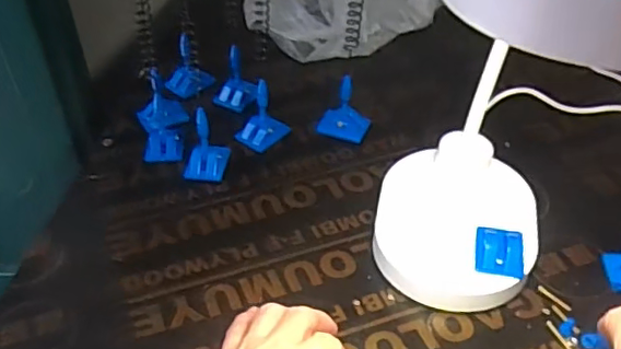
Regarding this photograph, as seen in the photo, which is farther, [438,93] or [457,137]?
[438,93]

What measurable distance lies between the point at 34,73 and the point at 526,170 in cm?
52.8

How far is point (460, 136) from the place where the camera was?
50.8cm

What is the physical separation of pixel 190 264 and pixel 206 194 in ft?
0.266

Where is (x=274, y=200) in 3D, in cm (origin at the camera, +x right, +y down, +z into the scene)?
(-3.2, 2.4, 53.6)

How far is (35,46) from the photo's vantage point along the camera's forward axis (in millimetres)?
665

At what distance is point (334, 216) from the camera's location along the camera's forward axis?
1.717 feet

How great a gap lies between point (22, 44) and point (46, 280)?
1.054 feet

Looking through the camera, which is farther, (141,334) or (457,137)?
(457,137)

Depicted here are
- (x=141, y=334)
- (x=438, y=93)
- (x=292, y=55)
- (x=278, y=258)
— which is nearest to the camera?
(x=141, y=334)

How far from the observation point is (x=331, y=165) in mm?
575

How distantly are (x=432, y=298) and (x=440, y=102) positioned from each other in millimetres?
253

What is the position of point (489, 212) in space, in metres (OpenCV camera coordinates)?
(0.136, 0.031, 0.487)

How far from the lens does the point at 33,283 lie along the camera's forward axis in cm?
46.1

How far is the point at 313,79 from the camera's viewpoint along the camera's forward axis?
26.68 inches

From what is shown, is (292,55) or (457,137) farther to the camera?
(292,55)

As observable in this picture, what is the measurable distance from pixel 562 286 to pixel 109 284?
344mm

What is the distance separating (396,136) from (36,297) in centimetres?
35.4

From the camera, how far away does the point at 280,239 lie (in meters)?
0.504

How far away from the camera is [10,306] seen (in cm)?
43.9

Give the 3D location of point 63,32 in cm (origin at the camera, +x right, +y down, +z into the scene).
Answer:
(-27.8, -15.7, 69.8)

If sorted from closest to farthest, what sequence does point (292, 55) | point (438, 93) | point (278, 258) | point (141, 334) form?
point (141, 334), point (278, 258), point (438, 93), point (292, 55)

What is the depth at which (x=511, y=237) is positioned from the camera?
0.462 metres
